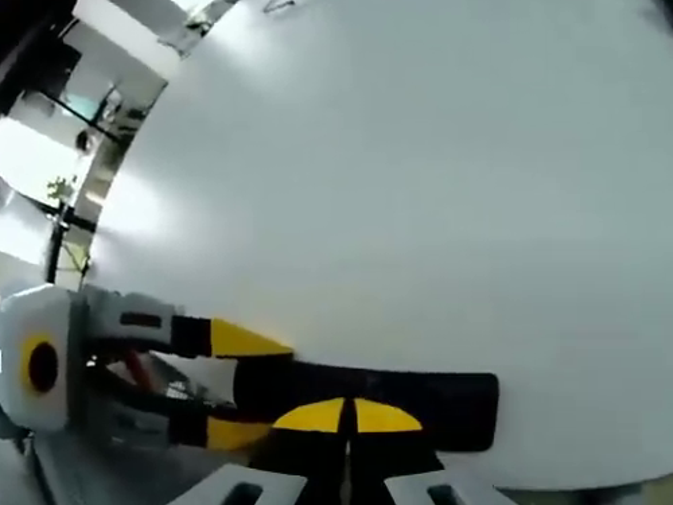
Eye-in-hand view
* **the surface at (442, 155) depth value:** 15.4 centimeters
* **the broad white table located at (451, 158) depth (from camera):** 15.0 centimeters
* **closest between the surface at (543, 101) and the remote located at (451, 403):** the remote located at (451, 403)
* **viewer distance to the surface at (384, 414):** 9.1 centimeters
